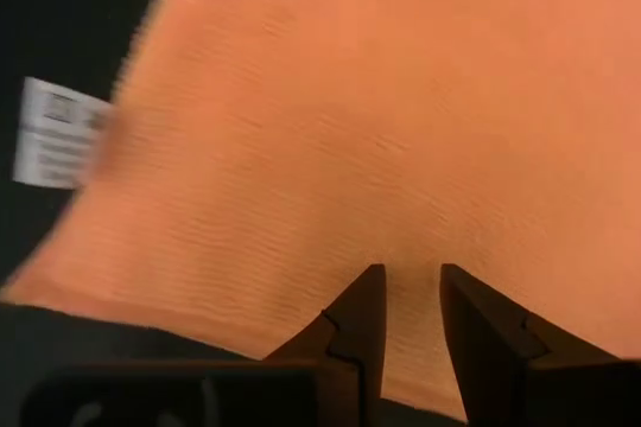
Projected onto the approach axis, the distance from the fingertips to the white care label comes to 1 centimetre.
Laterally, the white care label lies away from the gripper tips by 10 centimetres to the left.
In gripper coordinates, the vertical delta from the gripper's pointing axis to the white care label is 4 centimetres up.
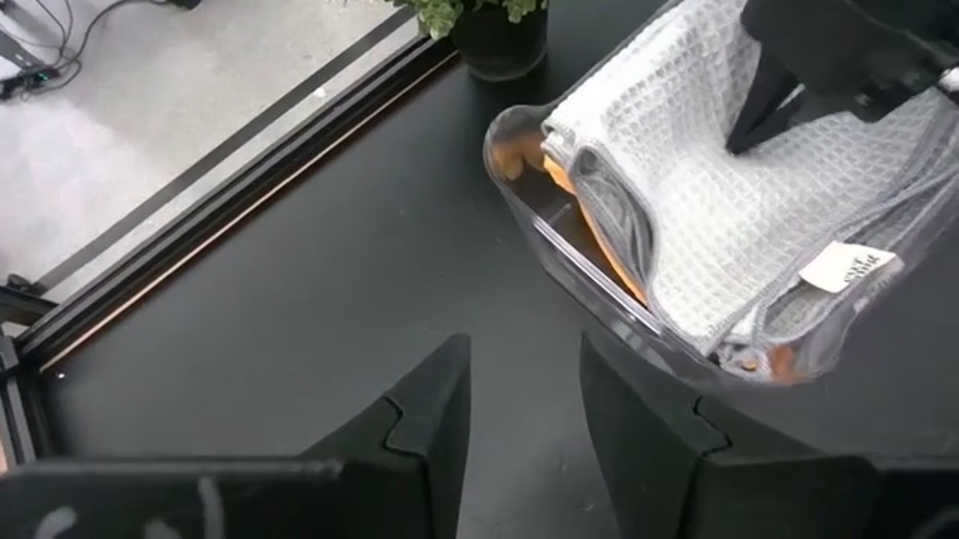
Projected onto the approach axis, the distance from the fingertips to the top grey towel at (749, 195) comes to 18 centimetres.
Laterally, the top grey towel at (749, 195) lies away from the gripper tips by 14 centimetres to the right.
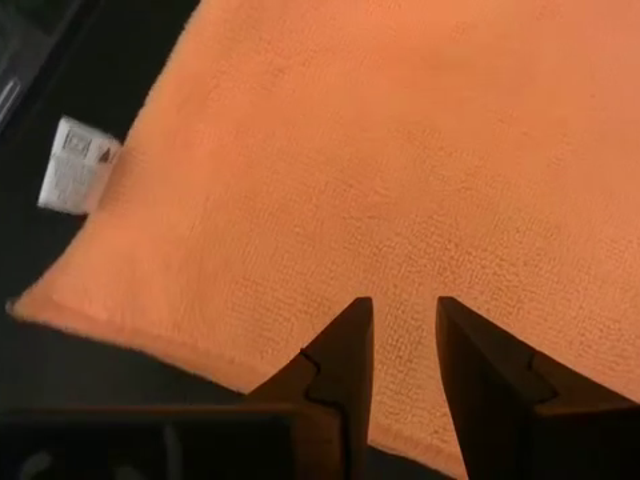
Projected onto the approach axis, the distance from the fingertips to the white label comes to 3 centimetres.
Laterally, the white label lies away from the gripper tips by 10 centimetres to the left.
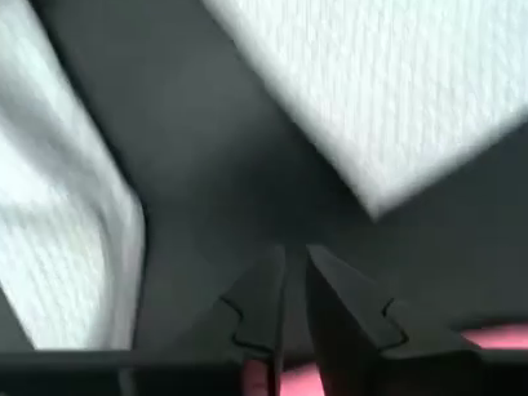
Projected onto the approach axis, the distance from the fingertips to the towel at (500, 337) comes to 5 centimetres.
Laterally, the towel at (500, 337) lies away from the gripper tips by 9 centimetres to the right.
